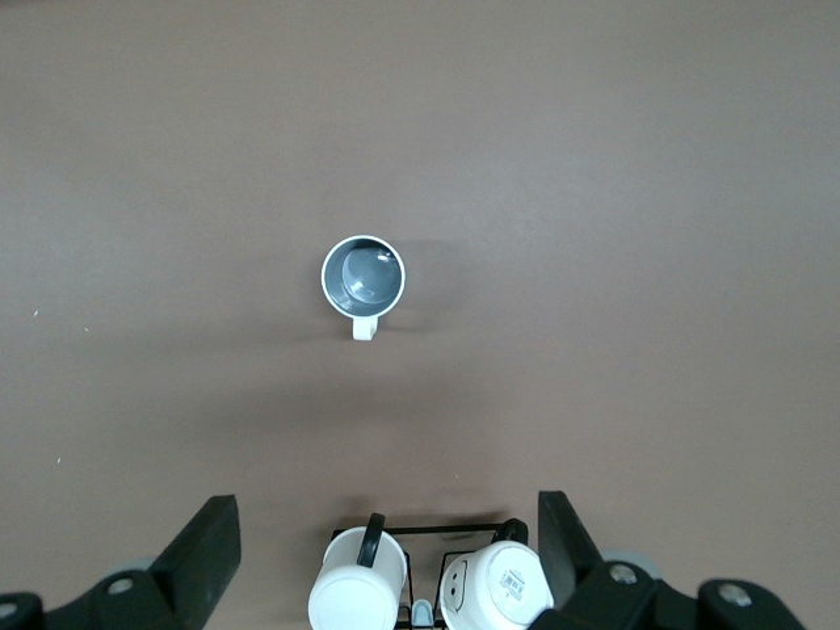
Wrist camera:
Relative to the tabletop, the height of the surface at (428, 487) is 0 cm.
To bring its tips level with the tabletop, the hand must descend 44 cm.
